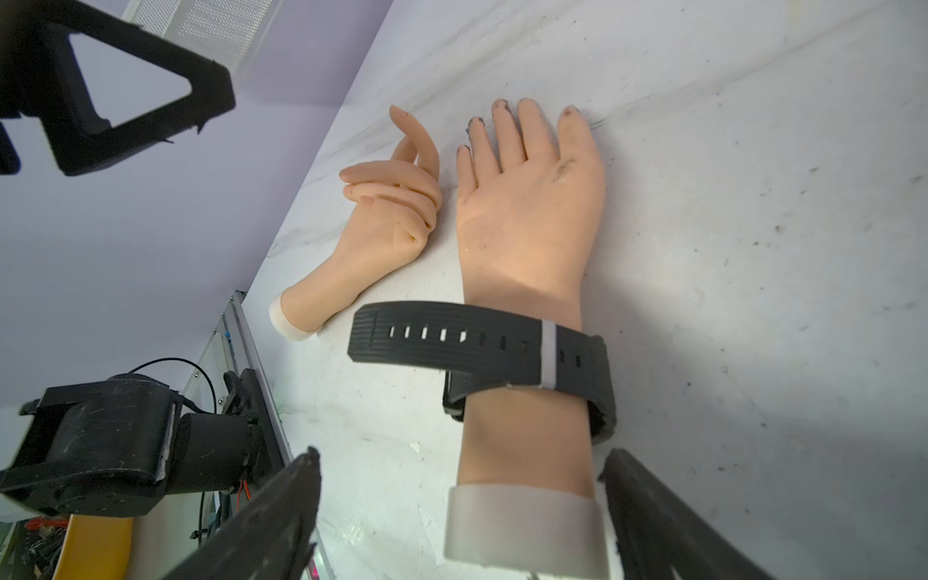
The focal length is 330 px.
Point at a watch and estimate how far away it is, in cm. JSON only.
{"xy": [494, 349], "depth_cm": 10.7}
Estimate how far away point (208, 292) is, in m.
0.543
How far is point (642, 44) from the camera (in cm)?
19.2
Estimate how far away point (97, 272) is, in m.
0.454
